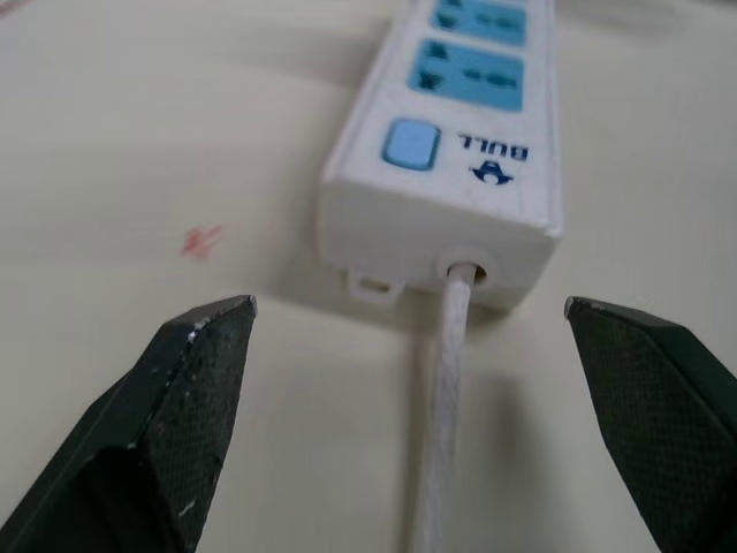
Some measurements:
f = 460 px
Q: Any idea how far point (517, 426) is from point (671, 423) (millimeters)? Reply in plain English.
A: The segment joining point (517, 426) and point (671, 423) has a length of 41 mm.
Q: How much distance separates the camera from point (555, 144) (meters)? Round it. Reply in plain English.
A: Point (555, 144) lies at roughly 0.12 m from the camera.
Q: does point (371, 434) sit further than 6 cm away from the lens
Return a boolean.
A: true
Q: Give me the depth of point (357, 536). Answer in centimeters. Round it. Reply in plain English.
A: Point (357, 536) has a depth from the camera of 9 cm.
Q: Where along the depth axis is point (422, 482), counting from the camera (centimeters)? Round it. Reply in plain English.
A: From the lens, point (422, 482) is about 9 cm away.
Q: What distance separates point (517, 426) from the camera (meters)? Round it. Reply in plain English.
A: Point (517, 426) has a depth from the camera of 0.10 m.
